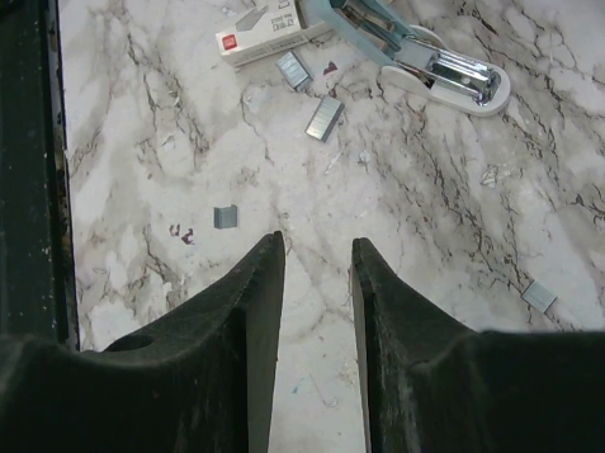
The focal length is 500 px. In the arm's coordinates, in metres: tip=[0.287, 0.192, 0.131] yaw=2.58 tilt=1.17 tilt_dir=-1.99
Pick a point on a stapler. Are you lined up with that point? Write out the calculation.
Stapler: at (416, 61)
Where the gripper would land if lowered vertically: (400, 280)
Offset right in the image: about 0.019 m
Offset up in the image: about 0.111 m
Image right, in the arm's axes = (cos(yaw), sin(yaw)) = (cos(2.58), sin(2.58)) = (-0.846, 0.533)
Image up, in the arm's axes = (-sin(yaw), cos(yaw)) = (-0.533, -0.846)
Move = offset right * image right + offset up * image up = 0.019 * (-0.846, 0.533) + 0.111 * (-0.533, -0.846) = (-0.075, -0.084) m
Target = tip + move = (0.287, 0.192) + (-0.075, -0.084) = (0.212, 0.108) m
Length of the move = sqrt((-0.075)^2 + (-0.084)^2) = 0.113 m
Lined up (within 0.02 m)? 0.113 >= 0.02, so no
